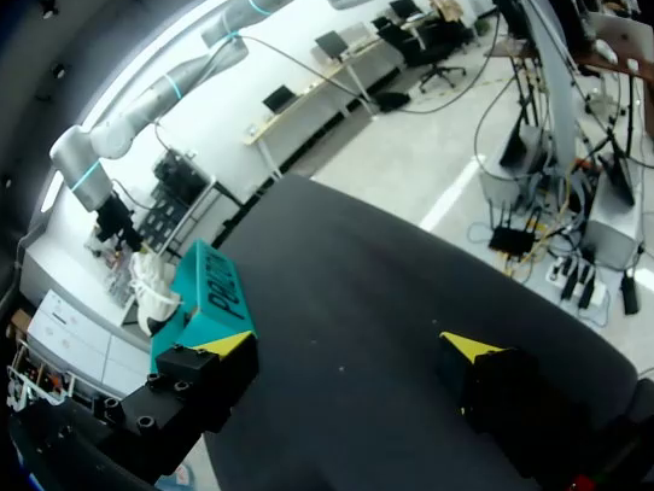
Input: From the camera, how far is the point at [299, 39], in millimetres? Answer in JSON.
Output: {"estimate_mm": 2515}
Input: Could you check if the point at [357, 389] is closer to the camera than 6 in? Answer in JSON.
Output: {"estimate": false}
